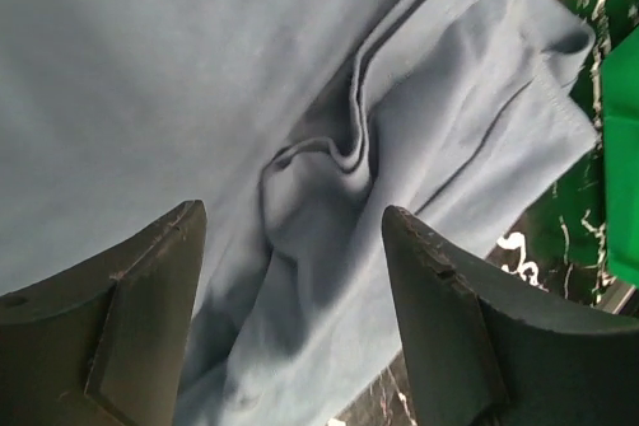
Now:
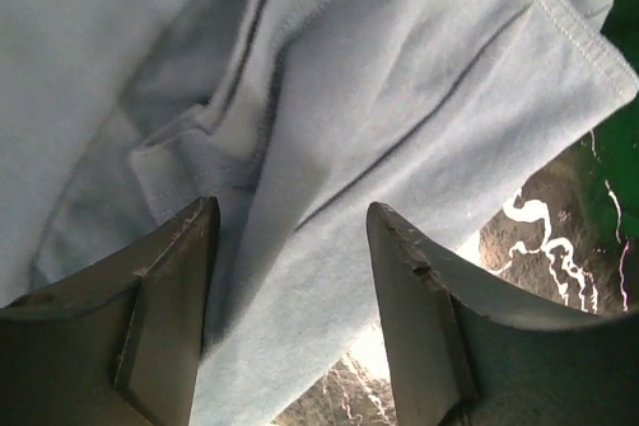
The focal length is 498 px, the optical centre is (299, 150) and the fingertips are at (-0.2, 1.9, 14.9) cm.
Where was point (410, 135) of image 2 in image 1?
[454, 177]
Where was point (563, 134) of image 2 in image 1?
[550, 174]
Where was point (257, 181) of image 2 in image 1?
[360, 212]
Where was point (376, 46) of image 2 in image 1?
[440, 108]
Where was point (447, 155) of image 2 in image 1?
[474, 192]
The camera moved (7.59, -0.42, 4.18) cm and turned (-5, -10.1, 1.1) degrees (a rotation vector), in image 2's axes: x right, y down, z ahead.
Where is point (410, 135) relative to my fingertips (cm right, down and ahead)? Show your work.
In image 1: (454, 177)
Lens distortion: small
With the camera's turn undone = (454, 177) rotated by (5, 10.1, -1.1) degrees = (557, 130)
Parallax in x = 557 - 410 = 147 px
Pixels from centre = 557 - 299 = 258 px
Depth = (focal length * move right - pixels from centre * move ahead) / parallax = (498 * 7.59 - 258 * 4.18) / 147 = (3779.82 - 1078.44) / 147 = 2701.38 / 147 = 18.4 cm
Right of the camera = (x - centre x) * depth / focal length = (410 - 299) * 18.4 / 498 = 4.1 cm
Down from the camera = (y - centre y) * depth / focal length = (135 - 150) * 18.4 / 498 = -0.6 cm
From the fingertips = (right, down, depth) - fingertips = (4.1, -0.6, 18.4) - (-0.2, 1.9, 14.9) = (4.3, -2.5, 3.5) cm
Would the fingertips close on that exact spot? no
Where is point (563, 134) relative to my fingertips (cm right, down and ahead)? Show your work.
In image 1: (550, 174)
Lens distortion: small
With the camera's turn undone = (550, 174) rotated by (5, 10.1, -1.1) degrees = (672, 124)
Parallax in x = 672 - 563 = 109 px
Pixels from centre = 672 - 299 = 373 px
Depth = (focal length * move right - pixels from centre * move ahead) / parallax = (498 * 7.59 - 373 * 4.18) / 109 = (3779.82 - 1559.14) / 109 = 2220.68 / 109 = 20.4 cm
Right of the camera = (x - centre x) * depth / focal length = (563 - 299) * 20.4 / 498 = 10.8 cm
Down from the camera = (y - centre y) * depth / focal length = (134 - 150) * 20.4 / 498 = -0.7 cm
From the fingertips = (right, down, depth) - fingertips = (10.8, -0.7, 20.4) - (-0.2, 1.9, 14.9) = (11.0, -2.6, 5.5) cm
Would the fingertips close on that exact spot? no
